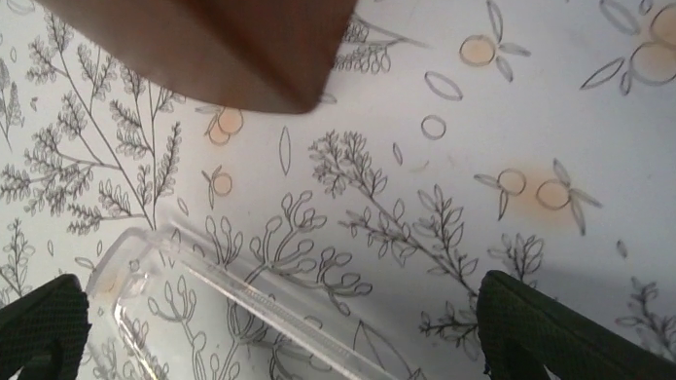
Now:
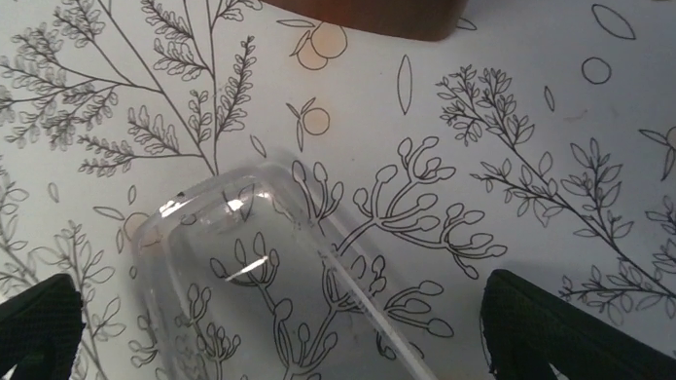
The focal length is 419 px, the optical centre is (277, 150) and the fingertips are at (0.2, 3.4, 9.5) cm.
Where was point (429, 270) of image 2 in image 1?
[310, 307]
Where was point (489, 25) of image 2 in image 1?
[346, 98]
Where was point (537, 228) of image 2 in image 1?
[396, 267]
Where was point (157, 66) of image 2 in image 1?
[118, 149]
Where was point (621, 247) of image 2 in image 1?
[469, 283]
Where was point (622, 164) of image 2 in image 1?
[463, 207]
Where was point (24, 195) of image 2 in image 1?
[32, 251]
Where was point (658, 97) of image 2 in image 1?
[487, 147]
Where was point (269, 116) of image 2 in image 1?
[190, 182]
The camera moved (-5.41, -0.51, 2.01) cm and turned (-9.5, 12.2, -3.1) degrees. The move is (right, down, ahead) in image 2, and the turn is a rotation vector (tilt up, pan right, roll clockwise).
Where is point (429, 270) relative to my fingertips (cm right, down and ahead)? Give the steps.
In image 1: (310, 307)
Lens distortion: small
With the camera's turn undone = (310, 307) rotated by (9.5, -12.2, 3.1) degrees = (214, 232)
Parallax in x = 214 − 429 = -215 px
Pixels from centre = 214 − 277 = -63 px
Depth = (focal length × move right − pixels from centre × move ahead) / parallax = (419 × (-5.41) − (-63) × 2.01) / (-215) = (-2266.79 − (-126.63)) / (-215) = -2140.16 / (-215) = 10.0 cm
Right of the camera = (x − centre x) × depth / focal length = (429 − 277) × 10.0 / 419 = 3.6 cm
Down from the camera = (y − centre y) × depth / focal length = (270 − 150) × 10.0 / 419 = 2.9 cm
From the fingertips = (right, down, depth) − fingertips = (3.6, 2.9, 10.0) − (0.2, 3.4, 9.5) = (3.4, -0.5, 0.5) cm
Between the fingers? maybe
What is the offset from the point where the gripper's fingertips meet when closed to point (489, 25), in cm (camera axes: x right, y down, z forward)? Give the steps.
In image 1: (346, 98)
Lens distortion: small
With the camera's turn undone = (346, 98) rotated by (9.5, -12.2, 3.1) degrees = (261, 28)
Parallax in x = 261 − 489 = -228 px
Pixels from centre = 261 − 277 = -16 px
Depth = (focal length × move right − pixels from centre × move ahead) / parallax = (419 × (-5.41) − (-16) × 2.01) / (-228) = (-2266.79 − (-32.16)) / (-228) = -2234.63 / (-228) = 9.8 cm
Right of the camera = (x − centre x) × depth / focal length = (489 − 277) × 9.8 / 419 = 5.0 cm
Down from the camera = (y − centre y) × depth / focal length = (25 − 150) × 9.8 / 419 = -2.9 cm
From the fingertips = (right, down, depth) − fingertips = (5.0, -2.9, 9.8) − (0.2, 3.4, 9.5) = (4.8, -6.3, 0.3) cm
Between the fingers? no
